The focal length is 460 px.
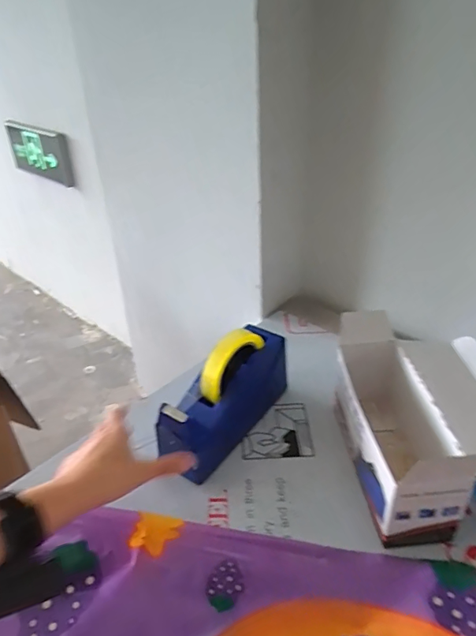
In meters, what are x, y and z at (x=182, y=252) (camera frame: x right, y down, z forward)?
(-0.222, -0.263, 1.841)

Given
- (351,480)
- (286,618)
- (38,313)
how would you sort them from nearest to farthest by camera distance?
(286,618)
(351,480)
(38,313)

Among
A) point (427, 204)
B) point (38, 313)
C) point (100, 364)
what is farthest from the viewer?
point (38, 313)

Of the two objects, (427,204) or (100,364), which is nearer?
(427,204)

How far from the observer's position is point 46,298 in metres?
1.883

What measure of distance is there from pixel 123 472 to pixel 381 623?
271 mm

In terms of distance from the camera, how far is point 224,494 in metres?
0.539

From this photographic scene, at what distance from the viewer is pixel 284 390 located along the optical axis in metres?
0.670

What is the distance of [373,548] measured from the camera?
18.67 inches

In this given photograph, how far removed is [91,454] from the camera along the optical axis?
454mm

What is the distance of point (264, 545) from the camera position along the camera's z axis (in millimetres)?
479

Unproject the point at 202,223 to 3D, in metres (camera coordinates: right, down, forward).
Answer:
(-0.132, -0.354, 1.733)

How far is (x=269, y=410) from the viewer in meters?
0.647

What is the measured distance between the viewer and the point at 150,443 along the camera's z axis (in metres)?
0.605

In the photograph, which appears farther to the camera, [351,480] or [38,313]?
[38,313]

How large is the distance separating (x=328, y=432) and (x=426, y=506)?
17.6 cm

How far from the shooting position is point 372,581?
44.2cm

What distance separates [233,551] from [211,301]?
5.331 ft

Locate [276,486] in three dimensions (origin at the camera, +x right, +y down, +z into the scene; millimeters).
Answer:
(46, 200, 549)

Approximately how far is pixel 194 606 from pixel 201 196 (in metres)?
1.377

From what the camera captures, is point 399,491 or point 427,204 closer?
point 399,491

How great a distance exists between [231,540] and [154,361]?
5.786 ft

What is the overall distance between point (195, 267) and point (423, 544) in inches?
60.63
